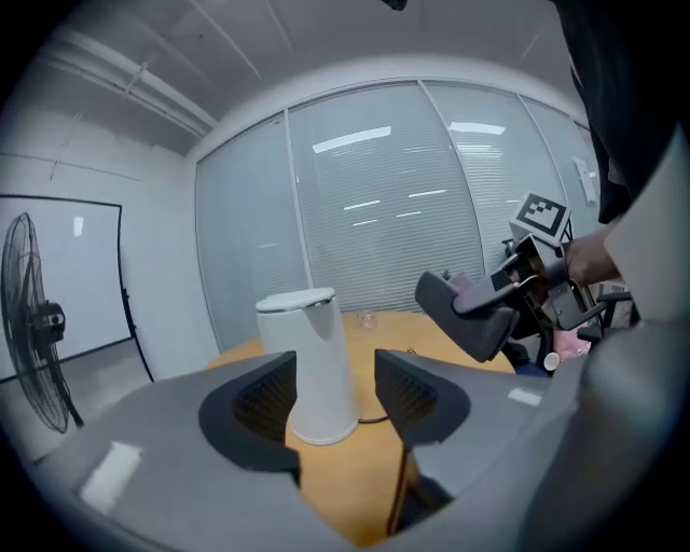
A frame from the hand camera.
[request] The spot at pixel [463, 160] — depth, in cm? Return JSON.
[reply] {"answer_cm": 80.2}
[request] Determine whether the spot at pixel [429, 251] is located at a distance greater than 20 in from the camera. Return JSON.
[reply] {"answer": true}
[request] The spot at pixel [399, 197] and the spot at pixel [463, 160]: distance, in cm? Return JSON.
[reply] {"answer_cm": 54.7}
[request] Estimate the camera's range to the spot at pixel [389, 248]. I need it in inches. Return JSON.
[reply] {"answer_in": 36.9}
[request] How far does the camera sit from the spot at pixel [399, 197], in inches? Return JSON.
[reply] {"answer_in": 35.8}
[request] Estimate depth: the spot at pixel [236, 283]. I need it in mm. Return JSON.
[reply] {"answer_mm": 1131}
